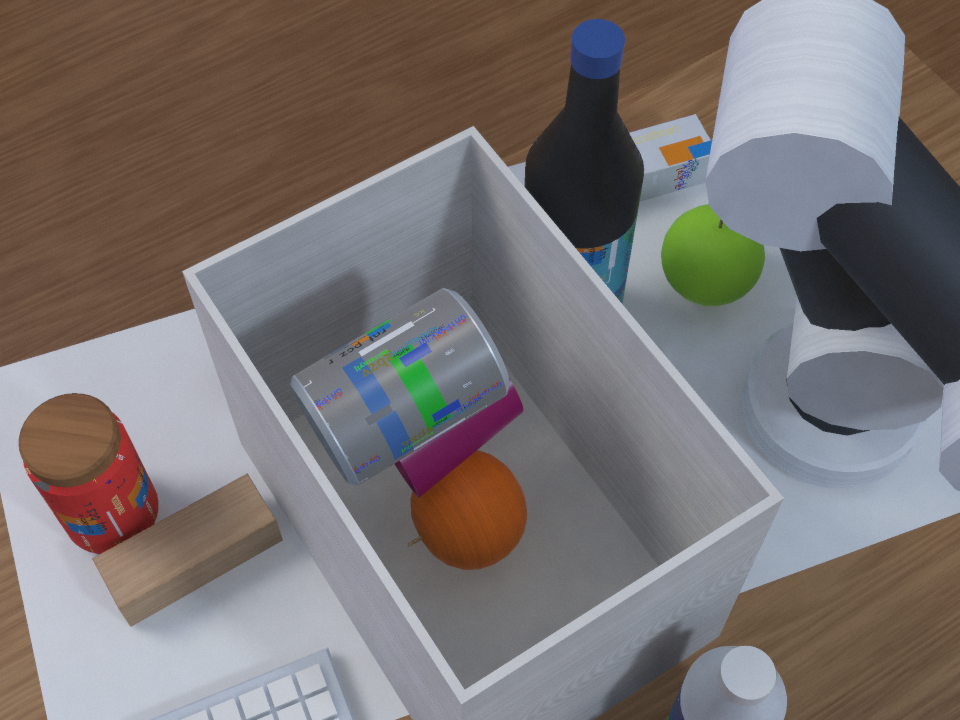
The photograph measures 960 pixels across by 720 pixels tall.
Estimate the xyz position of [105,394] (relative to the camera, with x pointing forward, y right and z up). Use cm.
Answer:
(98.0, -27.5, -2.5)

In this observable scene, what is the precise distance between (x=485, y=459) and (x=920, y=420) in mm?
281

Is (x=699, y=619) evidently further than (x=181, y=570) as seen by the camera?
No

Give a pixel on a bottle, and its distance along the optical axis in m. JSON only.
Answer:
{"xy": [731, 687], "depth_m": 0.723}

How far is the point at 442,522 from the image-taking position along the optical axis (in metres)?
0.851

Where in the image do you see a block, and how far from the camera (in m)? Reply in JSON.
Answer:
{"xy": [188, 549], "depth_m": 0.880}

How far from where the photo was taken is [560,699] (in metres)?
0.758

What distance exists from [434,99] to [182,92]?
1.230 feet

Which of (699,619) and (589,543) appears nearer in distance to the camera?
(699,619)

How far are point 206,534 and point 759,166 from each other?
1.441ft

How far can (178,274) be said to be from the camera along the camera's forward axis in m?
1.814

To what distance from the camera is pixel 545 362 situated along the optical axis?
0.907 m

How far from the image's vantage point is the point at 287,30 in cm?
204.3

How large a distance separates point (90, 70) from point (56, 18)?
0.416ft

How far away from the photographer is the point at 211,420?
96.9cm

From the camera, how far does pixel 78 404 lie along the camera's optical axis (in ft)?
2.750

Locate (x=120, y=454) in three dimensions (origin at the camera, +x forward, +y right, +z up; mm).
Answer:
(840, -227, -60)

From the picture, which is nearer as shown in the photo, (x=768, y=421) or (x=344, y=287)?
(x=344, y=287)

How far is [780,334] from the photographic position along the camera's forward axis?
0.965m
